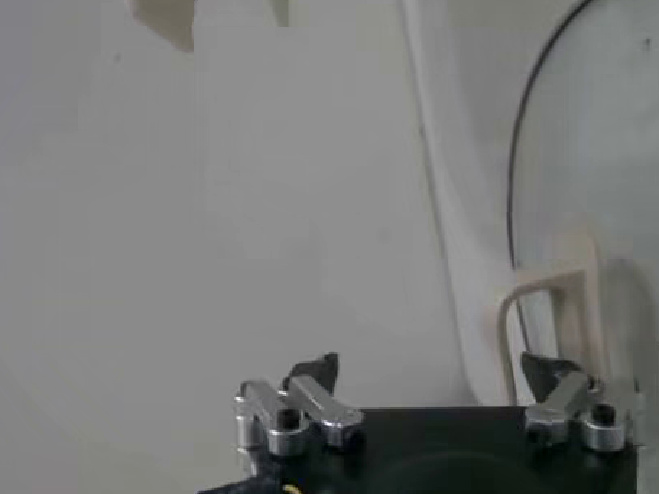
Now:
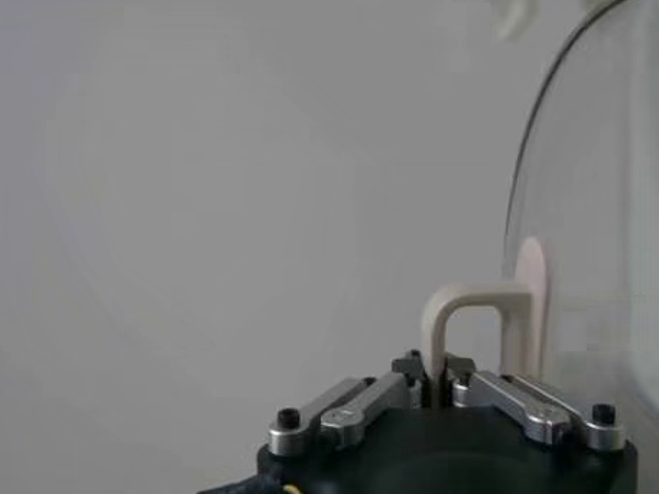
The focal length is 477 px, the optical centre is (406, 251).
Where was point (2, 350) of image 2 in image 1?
out of view
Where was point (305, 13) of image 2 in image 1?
[47, 34]
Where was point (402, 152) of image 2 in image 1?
[188, 182]
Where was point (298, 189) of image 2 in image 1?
[70, 235]
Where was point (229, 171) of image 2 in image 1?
out of view
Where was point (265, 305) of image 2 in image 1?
[49, 373]
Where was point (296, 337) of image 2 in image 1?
[94, 403]
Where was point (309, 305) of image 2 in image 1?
[105, 365]
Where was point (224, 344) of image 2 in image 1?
[2, 427]
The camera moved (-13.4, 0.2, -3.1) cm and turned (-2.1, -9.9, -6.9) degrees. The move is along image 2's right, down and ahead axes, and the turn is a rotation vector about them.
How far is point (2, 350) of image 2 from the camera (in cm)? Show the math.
Match in image 1: out of view, so can't triangulate
Depth by eye ≈ 67.0 cm
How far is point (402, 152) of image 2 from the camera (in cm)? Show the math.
Match in image 1: (188, 182)
Lens distortion: small
Without the rotation = (188, 182) rotated by (2.1, 9.9, 6.9) degrees = (290, 149)
Parallax in x = 290 - 402 = -112 px
Pixels from centre = 290 - 406 = -116 px
Depth = (focal length · move right - pixels from centre · move ahead) / parallax = (477 · (-13.4) - (-116) · (-3.1)) / (-112) = (-6391.8 - 359.6) / (-112) = -6751.4 / (-112) = 60.3 cm
